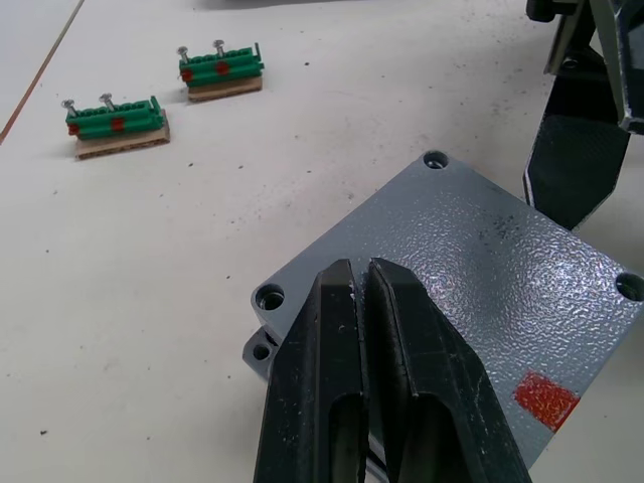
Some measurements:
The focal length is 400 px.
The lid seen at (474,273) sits 10 cm from the camera.
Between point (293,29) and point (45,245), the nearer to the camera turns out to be point (45,245).
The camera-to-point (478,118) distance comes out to 21 cm.
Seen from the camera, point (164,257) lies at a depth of 17 cm.
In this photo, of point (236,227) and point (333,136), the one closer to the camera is point (236,227).
